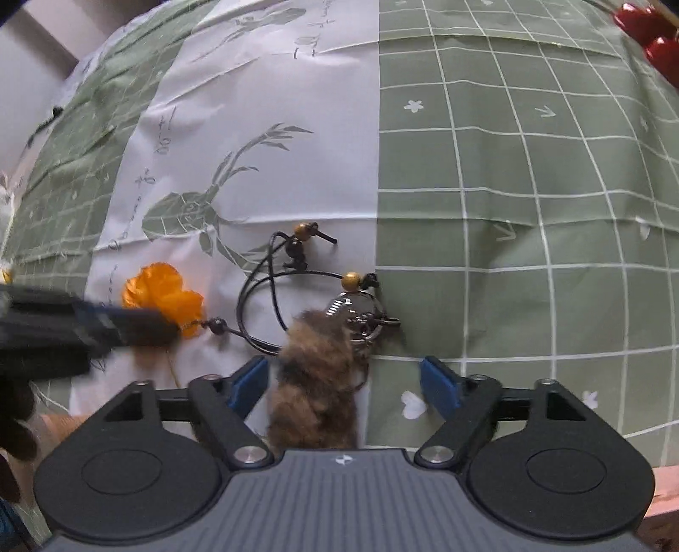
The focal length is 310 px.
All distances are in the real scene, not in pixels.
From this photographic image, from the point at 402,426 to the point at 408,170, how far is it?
0.144m

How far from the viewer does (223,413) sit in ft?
0.233

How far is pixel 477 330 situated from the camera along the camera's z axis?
0.150 meters

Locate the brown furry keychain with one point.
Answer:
[316, 378]

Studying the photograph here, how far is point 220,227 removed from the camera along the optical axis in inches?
8.15

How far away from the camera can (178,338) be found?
0.613 feet

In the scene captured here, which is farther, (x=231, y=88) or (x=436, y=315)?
(x=231, y=88)

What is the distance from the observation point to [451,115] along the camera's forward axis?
185 millimetres

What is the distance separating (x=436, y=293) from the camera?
0.518ft

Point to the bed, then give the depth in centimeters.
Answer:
(530,170), 16.3 centimeters

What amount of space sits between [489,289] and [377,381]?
75mm

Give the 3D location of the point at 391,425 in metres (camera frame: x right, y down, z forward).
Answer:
(0.024, 0.070, 0.147)

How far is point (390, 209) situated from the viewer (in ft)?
0.574

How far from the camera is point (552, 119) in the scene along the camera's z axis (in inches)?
6.52

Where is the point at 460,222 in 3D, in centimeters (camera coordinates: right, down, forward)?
(6.4, -3.5, 16.4)

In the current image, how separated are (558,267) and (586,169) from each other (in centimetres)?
7.7

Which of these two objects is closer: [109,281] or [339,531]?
[339,531]

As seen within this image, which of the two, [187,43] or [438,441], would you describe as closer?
[438,441]

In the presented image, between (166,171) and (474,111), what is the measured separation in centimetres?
26.5
